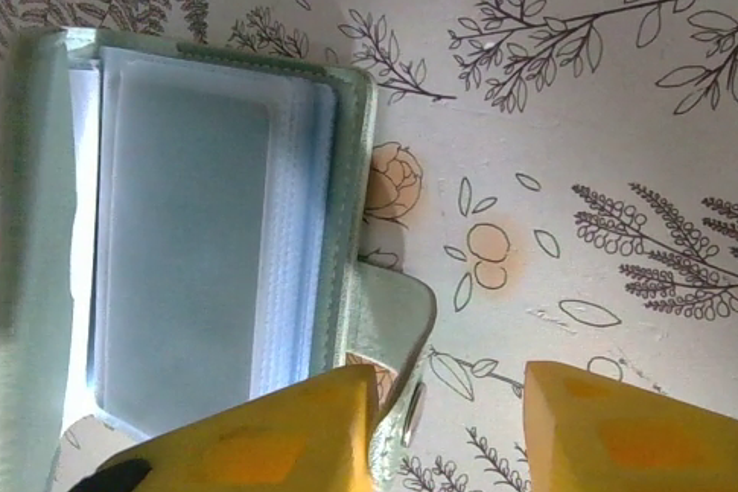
Prompt: If the robot was trying to centre the card holder at (181, 277), did its aim overshoot to the right?
Response: yes

Prompt: To hide the part of the card holder at (181, 277), which half of the photo should you cover, the left or right?
Response: left

Prompt: Which half of the frame is the worse place to drop a tool that must not touch the part of the fern-printed table cover at (638, 22), left or right?
Response: right

